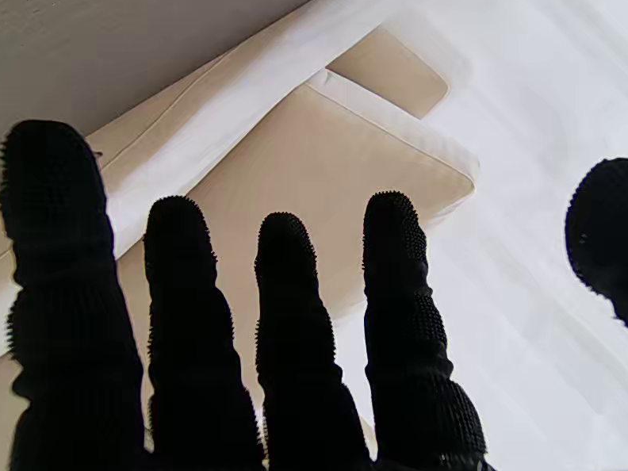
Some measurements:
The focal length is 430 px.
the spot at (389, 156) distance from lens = 18.6 in
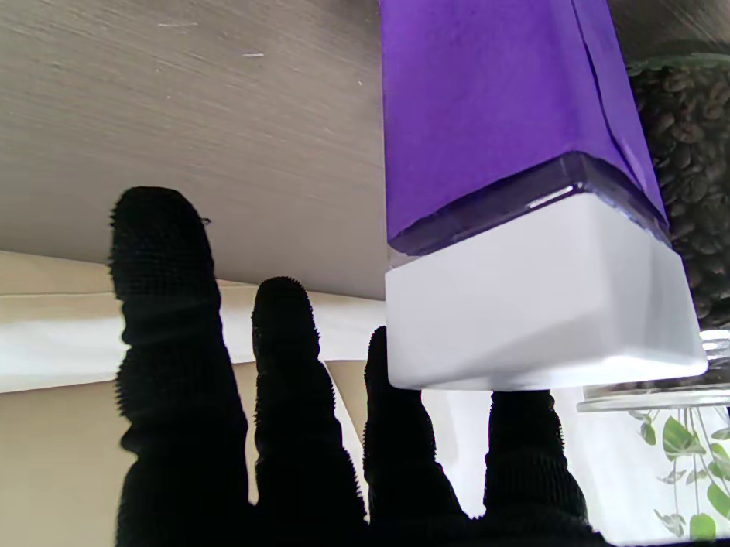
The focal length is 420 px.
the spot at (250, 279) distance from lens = 16.0 in
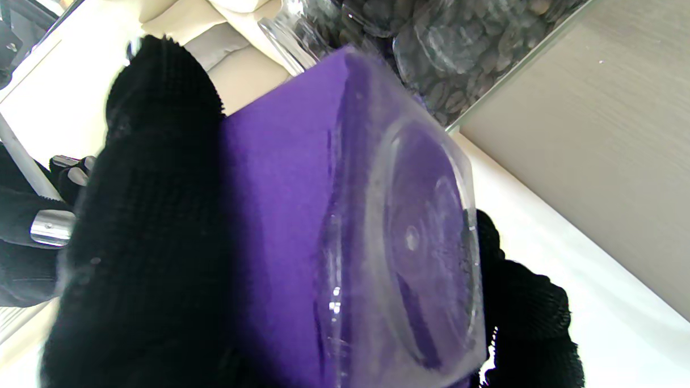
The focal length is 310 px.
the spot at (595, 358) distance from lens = 13.0 in
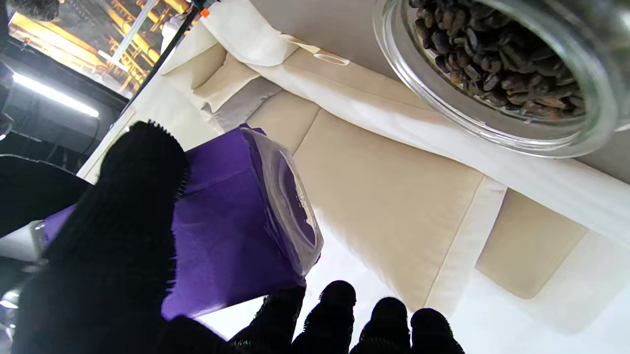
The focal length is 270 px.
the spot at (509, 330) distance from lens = 11.6 in
